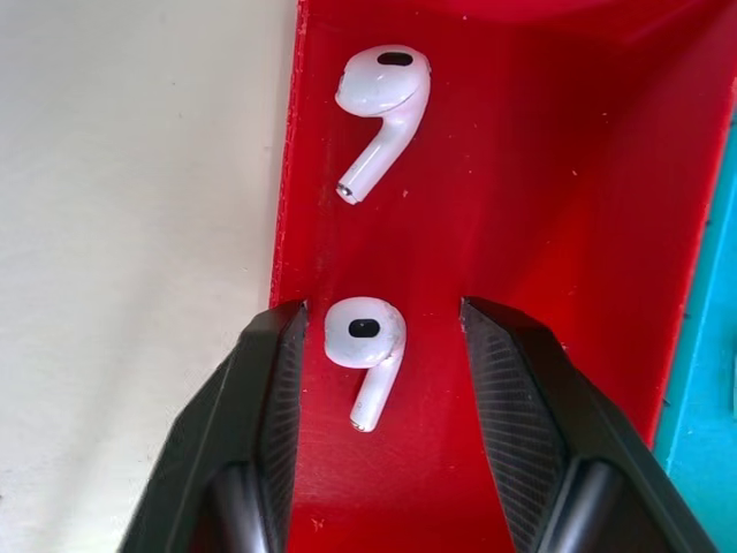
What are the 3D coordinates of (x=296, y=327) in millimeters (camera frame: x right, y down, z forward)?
(-12, 10, 86)

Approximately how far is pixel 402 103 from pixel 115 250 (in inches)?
3.01

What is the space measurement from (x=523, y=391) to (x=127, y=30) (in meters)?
0.112

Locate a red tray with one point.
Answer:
[517, 173]

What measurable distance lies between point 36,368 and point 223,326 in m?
0.049

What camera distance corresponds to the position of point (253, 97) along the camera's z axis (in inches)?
4.12

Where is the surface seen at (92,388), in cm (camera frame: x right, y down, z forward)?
(-6.9, 2.9, 11.5)

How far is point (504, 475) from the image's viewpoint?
0.243 ft

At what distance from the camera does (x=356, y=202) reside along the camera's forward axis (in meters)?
0.105

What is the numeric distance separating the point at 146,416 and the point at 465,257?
91 mm

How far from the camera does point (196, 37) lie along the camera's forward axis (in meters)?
0.103

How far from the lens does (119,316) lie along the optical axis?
113 millimetres

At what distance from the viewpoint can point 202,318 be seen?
0.371 feet

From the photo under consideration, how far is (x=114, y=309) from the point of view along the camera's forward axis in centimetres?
11.2

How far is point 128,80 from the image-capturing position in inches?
4.08
